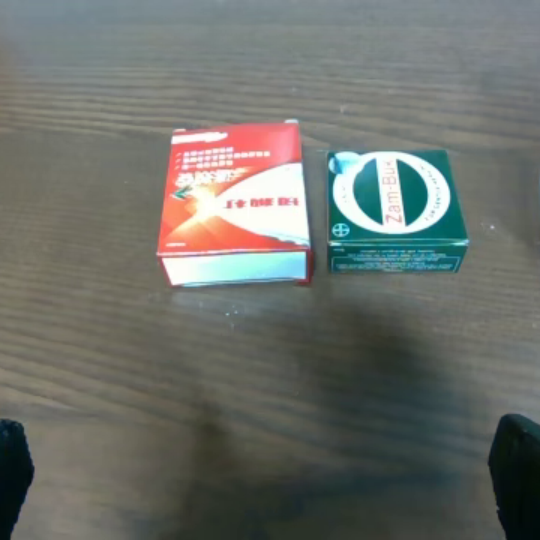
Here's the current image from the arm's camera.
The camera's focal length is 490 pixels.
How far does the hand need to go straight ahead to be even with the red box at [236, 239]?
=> The red box at [236, 239]: 13.9 centimeters.
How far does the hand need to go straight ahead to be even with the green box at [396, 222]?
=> The green box at [396, 222]: 14.3 centimeters.
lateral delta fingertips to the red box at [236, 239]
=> Just about 0.5 centimeters left.
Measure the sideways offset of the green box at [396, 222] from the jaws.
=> About 7.0 centimeters right, I think.
